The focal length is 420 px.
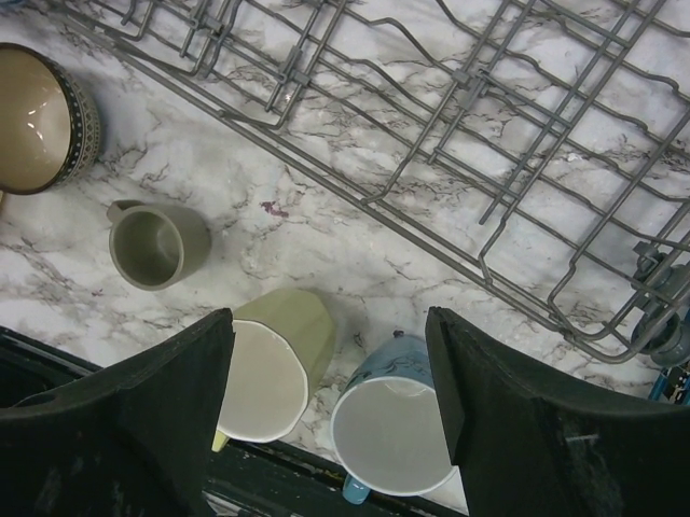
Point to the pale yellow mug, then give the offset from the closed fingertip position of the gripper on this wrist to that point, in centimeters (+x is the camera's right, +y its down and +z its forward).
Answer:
[275, 366], offset (-4.0, 4.7, 11.8)

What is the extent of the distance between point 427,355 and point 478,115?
17.6 centimetres

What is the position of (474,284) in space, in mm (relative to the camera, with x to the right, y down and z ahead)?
(100, 18, 332)

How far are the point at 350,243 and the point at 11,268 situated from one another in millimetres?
356

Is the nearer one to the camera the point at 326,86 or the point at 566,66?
the point at 566,66

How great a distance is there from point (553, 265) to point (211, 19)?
32.5cm

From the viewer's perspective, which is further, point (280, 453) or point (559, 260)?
point (280, 453)

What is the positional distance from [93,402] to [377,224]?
11.06 inches

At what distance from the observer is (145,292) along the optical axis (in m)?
0.397

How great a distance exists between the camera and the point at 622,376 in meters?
0.322

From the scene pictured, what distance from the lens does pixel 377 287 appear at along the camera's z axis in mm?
349

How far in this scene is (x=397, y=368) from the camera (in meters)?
0.257

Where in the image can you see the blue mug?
[395,427]

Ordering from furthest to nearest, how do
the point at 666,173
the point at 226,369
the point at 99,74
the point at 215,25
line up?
the point at 99,74 > the point at 215,25 > the point at 666,173 > the point at 226,369

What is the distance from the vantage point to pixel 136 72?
35.8cm

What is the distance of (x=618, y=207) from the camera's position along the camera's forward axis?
0.952 feet

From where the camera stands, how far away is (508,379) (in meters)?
0.082

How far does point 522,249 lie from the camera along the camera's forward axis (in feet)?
1.047

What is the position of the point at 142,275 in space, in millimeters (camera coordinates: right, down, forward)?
(-168, 11, 345)
